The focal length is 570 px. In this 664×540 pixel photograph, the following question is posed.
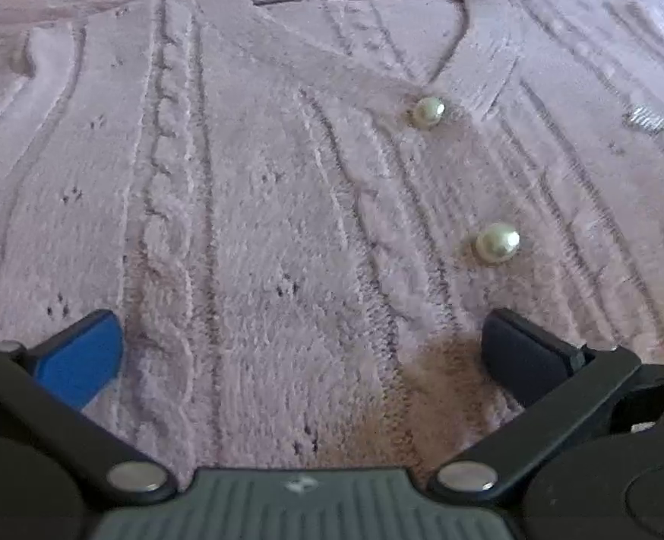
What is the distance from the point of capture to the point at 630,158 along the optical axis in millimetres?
204

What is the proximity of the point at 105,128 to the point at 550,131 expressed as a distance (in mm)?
185

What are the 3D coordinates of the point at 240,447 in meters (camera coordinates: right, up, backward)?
(-0.021, -0.043, -0.130)

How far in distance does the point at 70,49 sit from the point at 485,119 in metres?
0.215

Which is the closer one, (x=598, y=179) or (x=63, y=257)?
(x=63, y=257)

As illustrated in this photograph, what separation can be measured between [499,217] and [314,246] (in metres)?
0.061

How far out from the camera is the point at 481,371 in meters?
0.146

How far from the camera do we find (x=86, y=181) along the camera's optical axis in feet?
0.627

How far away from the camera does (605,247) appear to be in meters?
0.174

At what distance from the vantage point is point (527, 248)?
0.172 meters

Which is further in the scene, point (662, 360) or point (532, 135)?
point (532, 135)

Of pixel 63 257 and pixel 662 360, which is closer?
pixel 662 360

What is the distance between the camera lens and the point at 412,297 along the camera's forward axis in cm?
16.2

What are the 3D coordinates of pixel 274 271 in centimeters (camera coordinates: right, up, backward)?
(-1.7, -0.1, -16.6)

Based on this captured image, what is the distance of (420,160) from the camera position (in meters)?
0.199

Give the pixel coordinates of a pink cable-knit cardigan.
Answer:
(234, 180)

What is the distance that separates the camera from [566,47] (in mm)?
270
